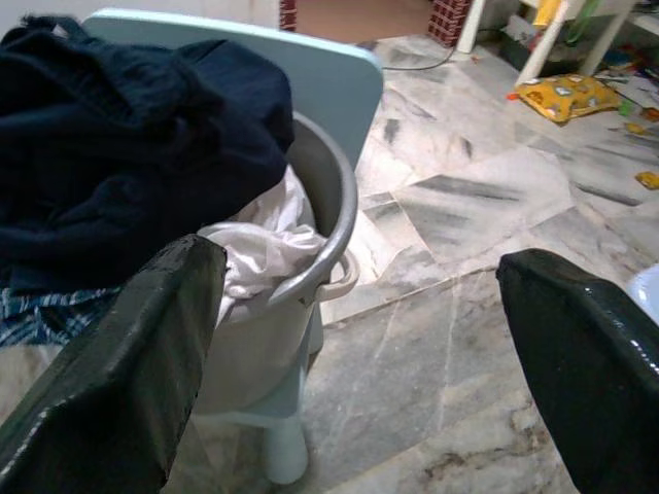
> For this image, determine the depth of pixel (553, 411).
7.9 centimeters
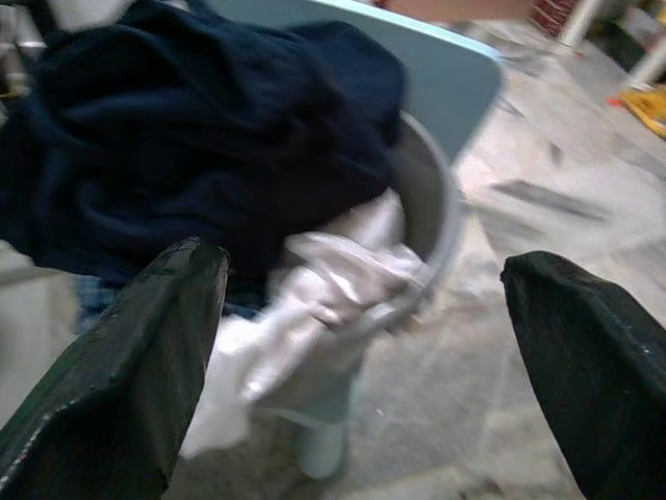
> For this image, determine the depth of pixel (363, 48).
35.8 centimeters
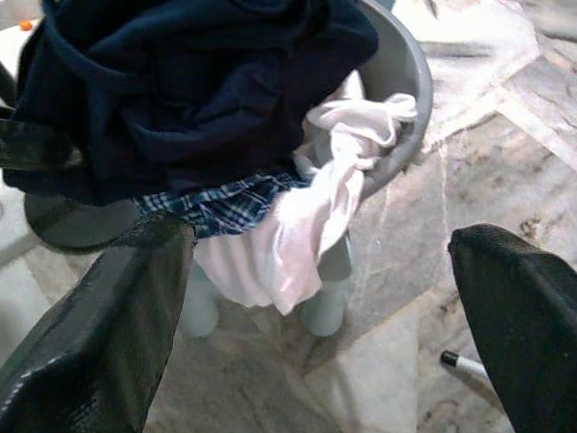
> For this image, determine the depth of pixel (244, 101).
26.6 centimeters
